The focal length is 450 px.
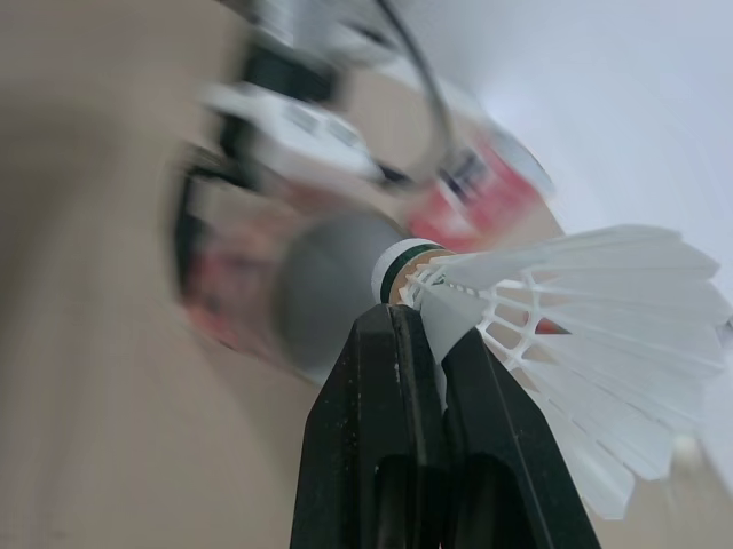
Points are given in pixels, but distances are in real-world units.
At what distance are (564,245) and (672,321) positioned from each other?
1.36 inches

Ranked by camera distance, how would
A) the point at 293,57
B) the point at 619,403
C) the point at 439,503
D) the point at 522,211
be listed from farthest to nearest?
the point at 522,211
the point at 293,57
the point at 619,403
the point at 439,503

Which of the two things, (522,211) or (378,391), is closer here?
(378,391)

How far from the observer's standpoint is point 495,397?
0.063 metres

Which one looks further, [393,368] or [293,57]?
[293,57]

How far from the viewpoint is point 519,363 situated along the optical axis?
119 mm

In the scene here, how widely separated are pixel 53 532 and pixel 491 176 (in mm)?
332

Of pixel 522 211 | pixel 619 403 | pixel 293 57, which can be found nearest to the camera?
pixel 619 403

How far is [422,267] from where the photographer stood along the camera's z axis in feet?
0.352

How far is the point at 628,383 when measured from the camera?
0.113 metres

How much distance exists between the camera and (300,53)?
22.6 cm

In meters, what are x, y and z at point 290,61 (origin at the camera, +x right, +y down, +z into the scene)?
(-0.040, -0.109, 0.222)

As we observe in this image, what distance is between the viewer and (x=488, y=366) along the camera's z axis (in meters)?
0.068

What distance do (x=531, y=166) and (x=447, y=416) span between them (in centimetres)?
34.3

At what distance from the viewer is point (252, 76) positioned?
215 mm

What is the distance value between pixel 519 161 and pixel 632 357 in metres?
0.270

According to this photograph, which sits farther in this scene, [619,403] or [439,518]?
[619,403]

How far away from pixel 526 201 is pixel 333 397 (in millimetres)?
325

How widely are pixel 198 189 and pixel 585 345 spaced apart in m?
0.188

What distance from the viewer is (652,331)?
4.42 inches

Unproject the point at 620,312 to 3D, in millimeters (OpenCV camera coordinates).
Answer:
(64, 9, 113)

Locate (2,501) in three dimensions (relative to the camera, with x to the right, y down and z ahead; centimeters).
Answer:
(-14.4, 8.8, 17.4)

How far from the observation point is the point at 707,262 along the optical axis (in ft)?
0.376
